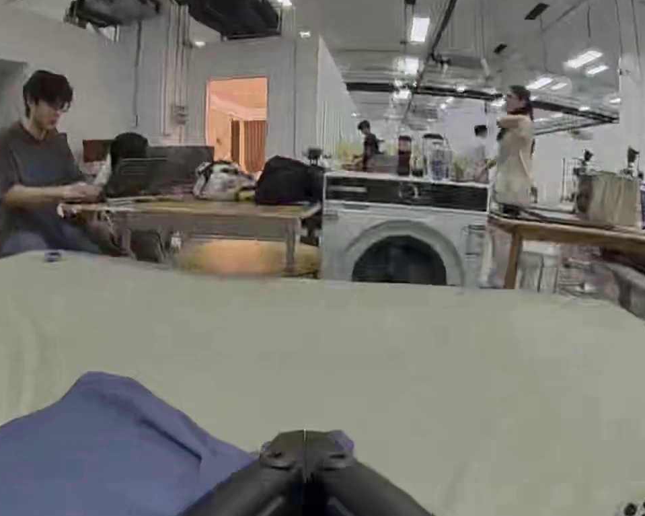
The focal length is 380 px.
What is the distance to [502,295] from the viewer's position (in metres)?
0.973

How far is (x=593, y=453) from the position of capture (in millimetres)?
352

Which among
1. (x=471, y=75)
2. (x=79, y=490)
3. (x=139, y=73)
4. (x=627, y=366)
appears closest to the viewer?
(x=79, y=490)

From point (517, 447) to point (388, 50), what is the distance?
8.385 meters

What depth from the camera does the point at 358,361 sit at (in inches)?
23.47

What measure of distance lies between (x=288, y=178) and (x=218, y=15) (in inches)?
196.81

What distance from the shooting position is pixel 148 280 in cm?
95.8

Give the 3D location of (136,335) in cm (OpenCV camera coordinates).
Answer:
(-33.2, 13.7, 62.1)

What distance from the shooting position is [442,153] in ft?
4.452

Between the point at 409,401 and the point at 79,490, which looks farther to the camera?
the point at 409,401

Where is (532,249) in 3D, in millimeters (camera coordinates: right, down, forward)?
(1413, -65, 2338)

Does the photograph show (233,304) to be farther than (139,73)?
No

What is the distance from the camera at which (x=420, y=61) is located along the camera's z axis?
7327 mm

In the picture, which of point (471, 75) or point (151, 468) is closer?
point (151, 468)

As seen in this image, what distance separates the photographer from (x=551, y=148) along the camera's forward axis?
6619 mm

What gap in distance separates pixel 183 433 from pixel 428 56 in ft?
28.184

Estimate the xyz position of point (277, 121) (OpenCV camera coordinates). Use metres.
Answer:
(-0.723, -2.245, 6.002)

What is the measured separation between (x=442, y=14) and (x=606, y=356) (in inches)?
271.38

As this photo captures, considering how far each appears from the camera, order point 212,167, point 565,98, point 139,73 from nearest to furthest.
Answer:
point 212,167, point 139,73, point 565,98

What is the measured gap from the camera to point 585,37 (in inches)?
212.59

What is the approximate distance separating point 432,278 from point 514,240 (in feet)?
1.103

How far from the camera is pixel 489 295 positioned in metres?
0.967

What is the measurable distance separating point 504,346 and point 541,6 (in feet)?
30.516
